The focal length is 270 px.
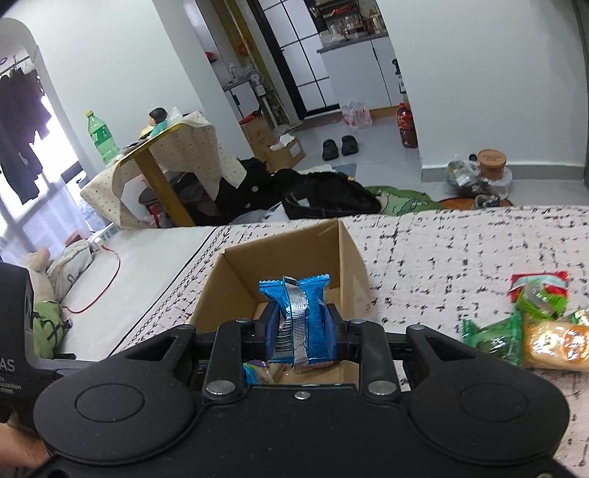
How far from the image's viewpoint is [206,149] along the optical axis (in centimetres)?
108.7

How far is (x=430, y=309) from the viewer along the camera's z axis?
26.4 cm

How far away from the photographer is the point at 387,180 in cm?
140.0

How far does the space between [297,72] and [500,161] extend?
2580mm

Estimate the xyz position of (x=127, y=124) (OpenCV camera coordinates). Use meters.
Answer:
(-1.120, -0.753, 1.378)

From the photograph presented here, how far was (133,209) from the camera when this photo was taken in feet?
5.03

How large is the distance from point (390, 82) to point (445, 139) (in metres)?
1.28

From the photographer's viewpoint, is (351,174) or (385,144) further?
(385,144)

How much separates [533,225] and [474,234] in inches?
3.50

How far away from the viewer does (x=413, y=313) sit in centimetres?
27.0

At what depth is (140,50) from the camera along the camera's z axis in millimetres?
1189

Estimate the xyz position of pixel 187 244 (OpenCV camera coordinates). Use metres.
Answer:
(-0.272, 0.006, 0.612)

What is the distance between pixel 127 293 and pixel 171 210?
572 millimetres

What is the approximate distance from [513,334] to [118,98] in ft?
6.58

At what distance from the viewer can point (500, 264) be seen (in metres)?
0.26

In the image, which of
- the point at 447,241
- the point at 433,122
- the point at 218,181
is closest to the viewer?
the point at 447,241

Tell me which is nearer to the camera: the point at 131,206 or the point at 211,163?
the point at 211,163

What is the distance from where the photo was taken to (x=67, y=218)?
6.761ft

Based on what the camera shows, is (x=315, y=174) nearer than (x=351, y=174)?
Yes

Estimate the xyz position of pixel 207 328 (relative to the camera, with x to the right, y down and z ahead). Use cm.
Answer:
(-9.8, 8.9, 26.3)

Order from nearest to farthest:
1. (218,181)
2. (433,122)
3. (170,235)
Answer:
(170,235) < (433,122) < (218,181)

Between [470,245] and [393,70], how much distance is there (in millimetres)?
2234

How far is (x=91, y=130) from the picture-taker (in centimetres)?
74.3
